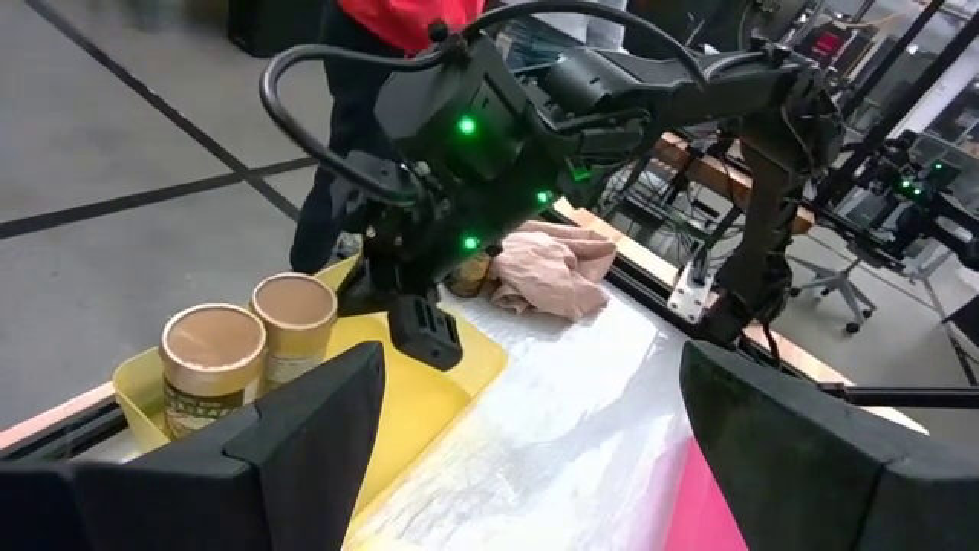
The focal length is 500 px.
Which side should the tan lid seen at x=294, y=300 be moved toward, right or left in this photo, to come in line with the gripper?

right

From the camera's view, does the gripper sit left or right of the tan-lidded jar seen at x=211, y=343?

right

